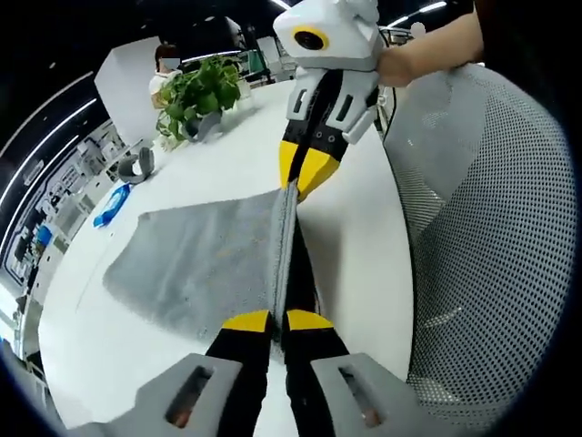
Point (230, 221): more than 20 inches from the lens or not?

Nope

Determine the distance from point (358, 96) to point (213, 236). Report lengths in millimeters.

218 millimeters or so.

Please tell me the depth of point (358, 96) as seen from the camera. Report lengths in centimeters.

Somewhere near 12.1 centimeters.

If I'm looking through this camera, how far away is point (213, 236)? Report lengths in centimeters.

Depth: 23.0 centimeters.

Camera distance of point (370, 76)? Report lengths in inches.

It's about 4.3 inches away.

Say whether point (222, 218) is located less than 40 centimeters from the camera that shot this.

Yep

